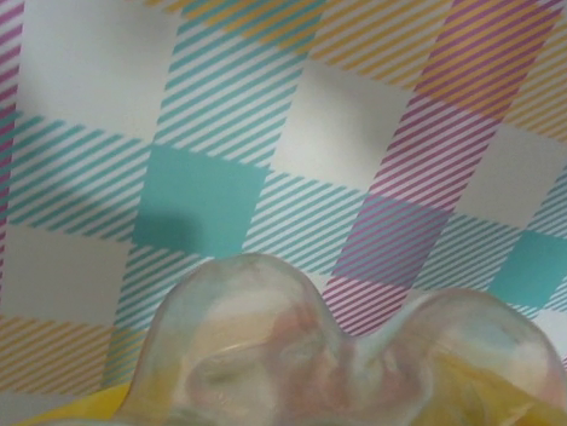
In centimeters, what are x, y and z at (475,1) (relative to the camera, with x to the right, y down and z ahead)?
(13.7, -15.0, 33.2)

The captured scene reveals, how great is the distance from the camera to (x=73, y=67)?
1.003 feet

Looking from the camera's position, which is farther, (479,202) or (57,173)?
(479,202)

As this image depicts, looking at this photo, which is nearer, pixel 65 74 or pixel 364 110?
pixel 65 74

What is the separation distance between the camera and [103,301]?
39.9 cm

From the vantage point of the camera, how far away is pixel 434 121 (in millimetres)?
373

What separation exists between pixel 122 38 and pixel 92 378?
30.3 cm

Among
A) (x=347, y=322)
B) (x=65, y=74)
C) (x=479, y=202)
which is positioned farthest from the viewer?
(x=347, y=322)

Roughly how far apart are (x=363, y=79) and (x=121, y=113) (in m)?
0.172

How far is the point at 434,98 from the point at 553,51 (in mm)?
101

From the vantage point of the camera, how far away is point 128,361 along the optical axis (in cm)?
43.5

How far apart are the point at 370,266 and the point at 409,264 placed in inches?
1.53

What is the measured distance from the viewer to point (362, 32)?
328 millimetres

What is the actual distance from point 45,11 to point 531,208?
1.386ft

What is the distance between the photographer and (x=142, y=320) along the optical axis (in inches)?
16.34

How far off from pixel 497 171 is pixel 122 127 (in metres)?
0.309

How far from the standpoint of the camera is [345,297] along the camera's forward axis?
1.470ft

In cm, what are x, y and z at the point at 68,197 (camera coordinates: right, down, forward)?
(-15.6, -1.1, 34.8)

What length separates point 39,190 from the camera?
0.342 metres

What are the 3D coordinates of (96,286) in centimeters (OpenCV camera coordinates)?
(-15.2, 6.0, 38.9)

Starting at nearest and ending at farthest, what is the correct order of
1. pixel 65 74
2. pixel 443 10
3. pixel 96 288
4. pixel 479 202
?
pixel 65 74 → pixel 443 10 → pixel 96 288 → pixel 479 202

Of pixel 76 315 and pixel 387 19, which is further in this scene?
pixel 76 315

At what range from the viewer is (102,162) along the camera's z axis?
0.340 m
